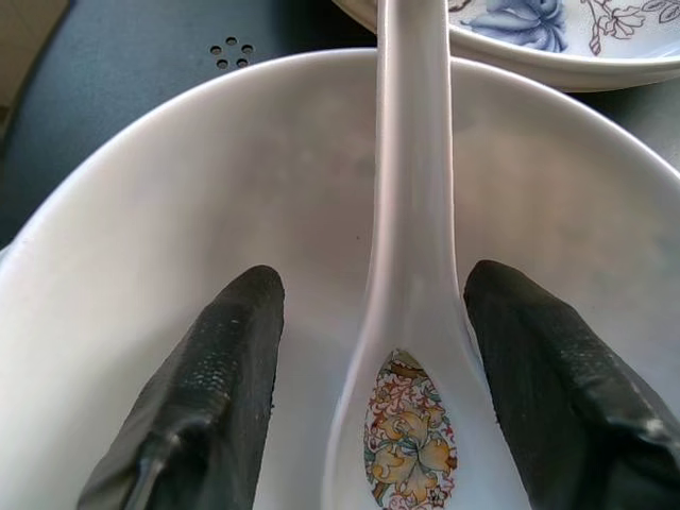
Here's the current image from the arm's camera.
Query: Could you work out the distance between the white bowl at [191, 213] and the surface at [39, 67], in inches? No need to be exact.
Result: 4 inches
Query: Depth reading at the white ceramic spoon at [409, 243], in inches? No need to be exact.
Result: 4 inches
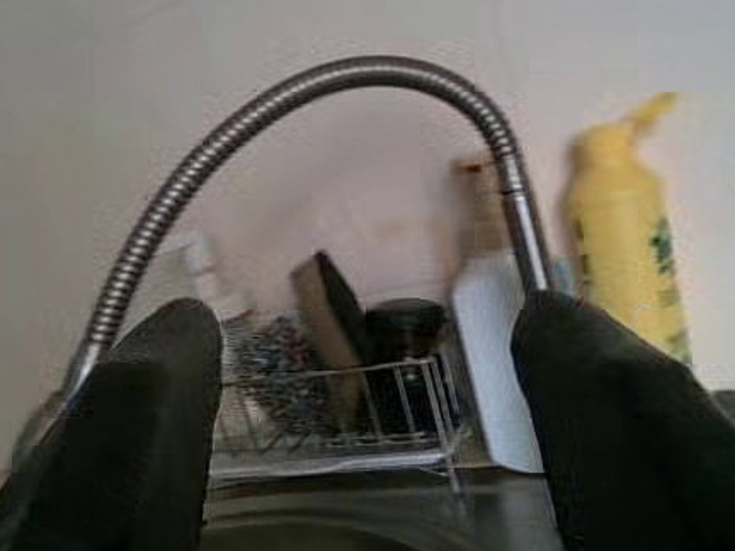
Query: Could you work out the distance between the surface at [405, 386] and the surface at [712, 407], in inches? No need to be exact.
Result: 14 inches
Query: Depth reading at the surface at [344, 250], in inches? No need to be exact.
Result: 19 inches
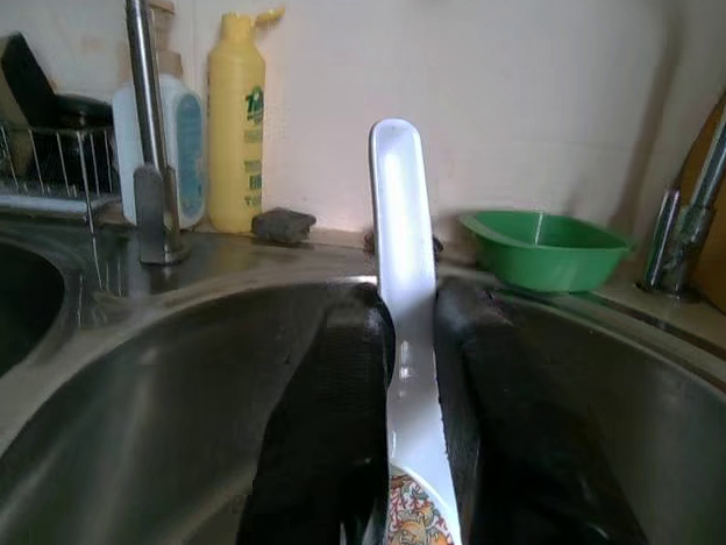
Query: Could you work out the distance between the surface at [628, 178] and the surface at [598, 41], in inches? No need to be exact.
Result: 5 inches
Query: Depth reading at the surface at [598, 41], in inches? No need to be exact.
Result: 16 inches
